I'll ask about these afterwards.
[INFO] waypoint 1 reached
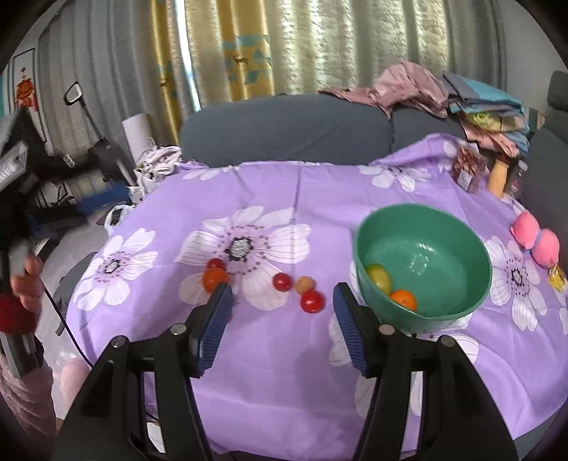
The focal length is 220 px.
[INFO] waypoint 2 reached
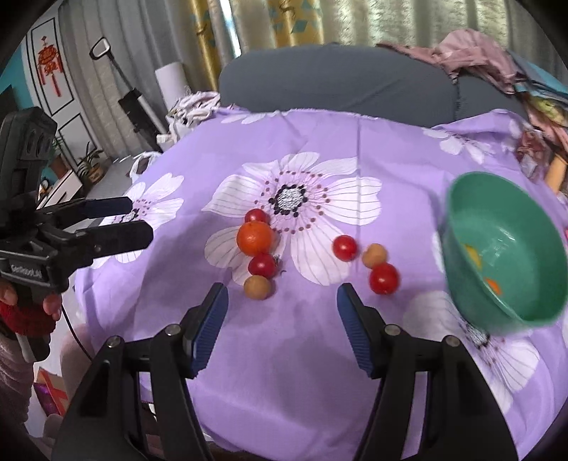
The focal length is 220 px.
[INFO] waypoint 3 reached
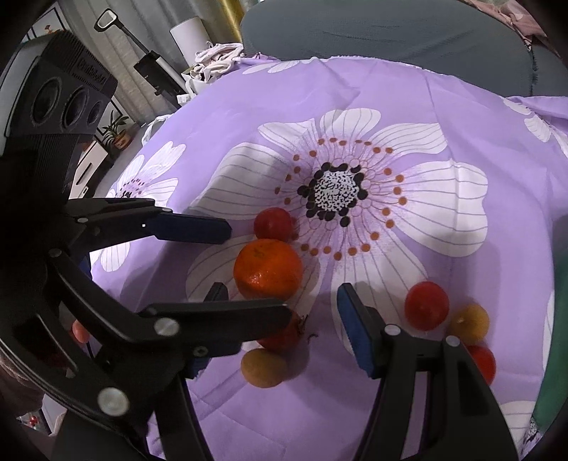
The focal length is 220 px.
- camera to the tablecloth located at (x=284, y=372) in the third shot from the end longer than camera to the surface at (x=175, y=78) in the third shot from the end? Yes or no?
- no
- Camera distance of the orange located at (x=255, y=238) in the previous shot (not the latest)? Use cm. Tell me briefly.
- Depth: 23.0 centimeters.
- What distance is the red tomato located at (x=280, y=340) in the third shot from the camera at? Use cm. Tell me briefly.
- Around 10.7 centimeters.
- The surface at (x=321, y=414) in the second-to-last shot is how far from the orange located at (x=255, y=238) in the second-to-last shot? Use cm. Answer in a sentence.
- They're about 17.9 centimeters apart.
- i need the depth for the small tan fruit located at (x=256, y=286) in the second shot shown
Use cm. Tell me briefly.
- Looks like 20.2 centimeters.
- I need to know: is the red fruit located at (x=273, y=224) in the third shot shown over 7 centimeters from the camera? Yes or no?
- yes
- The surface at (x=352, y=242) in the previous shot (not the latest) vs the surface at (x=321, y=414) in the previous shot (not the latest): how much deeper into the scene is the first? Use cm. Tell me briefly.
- Around 10.6 centimeters deeper.
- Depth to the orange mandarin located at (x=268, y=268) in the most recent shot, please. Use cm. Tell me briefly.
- Somewhere near 11.8 centimeters.
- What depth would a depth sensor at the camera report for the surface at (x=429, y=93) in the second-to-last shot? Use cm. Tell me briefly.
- About 39.8 centimeters.
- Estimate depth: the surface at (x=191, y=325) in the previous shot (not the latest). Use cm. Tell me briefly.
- About 7.7 centimeters.
